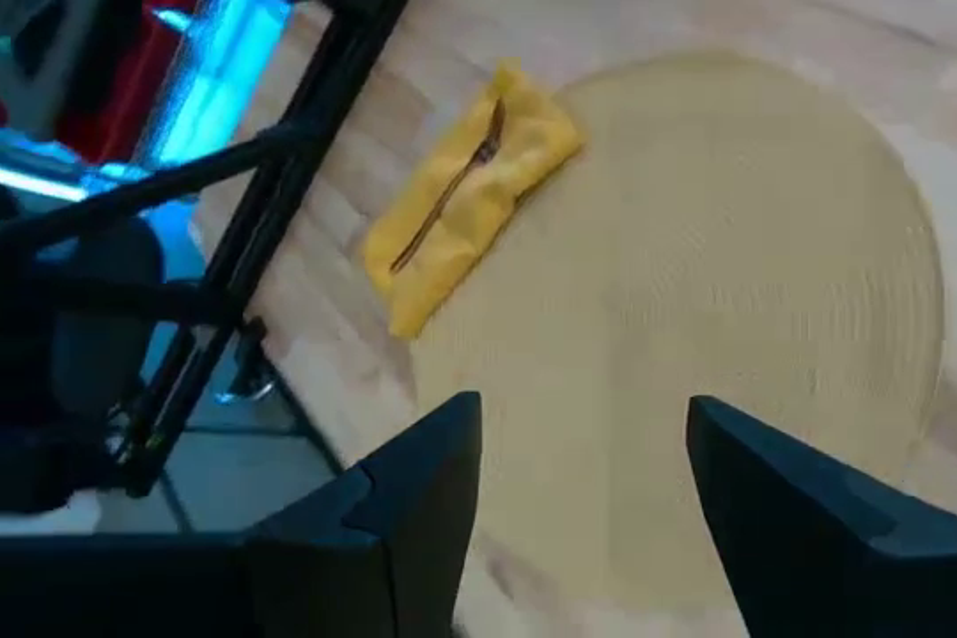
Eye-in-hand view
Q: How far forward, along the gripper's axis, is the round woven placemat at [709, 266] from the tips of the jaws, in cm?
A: 25.6 cm
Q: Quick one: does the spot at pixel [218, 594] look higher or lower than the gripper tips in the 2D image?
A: lower
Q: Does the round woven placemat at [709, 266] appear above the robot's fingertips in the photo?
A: yes
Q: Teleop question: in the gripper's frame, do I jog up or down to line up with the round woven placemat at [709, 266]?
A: down
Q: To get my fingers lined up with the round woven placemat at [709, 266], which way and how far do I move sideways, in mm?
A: 99 mm right
